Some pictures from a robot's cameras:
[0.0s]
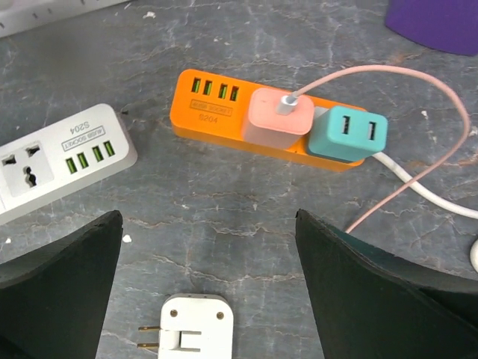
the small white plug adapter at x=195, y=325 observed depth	24.4 cm
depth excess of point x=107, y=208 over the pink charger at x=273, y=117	4.9 cm
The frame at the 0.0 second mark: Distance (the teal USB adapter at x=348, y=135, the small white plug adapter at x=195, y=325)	17.7 cm
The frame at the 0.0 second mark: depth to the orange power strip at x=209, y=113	25.2 cm
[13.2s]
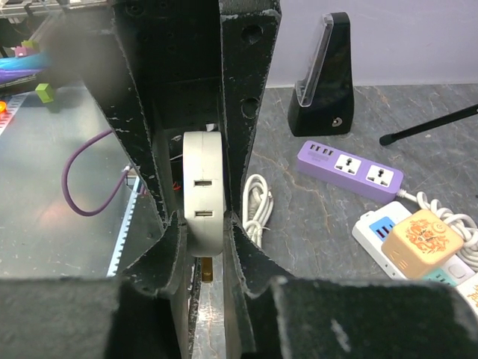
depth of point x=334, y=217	50.4 cm
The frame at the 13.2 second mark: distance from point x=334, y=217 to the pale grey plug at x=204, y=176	40.8 cm
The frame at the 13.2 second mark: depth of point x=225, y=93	13.4 cm
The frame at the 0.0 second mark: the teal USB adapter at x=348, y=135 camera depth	21.5 cm
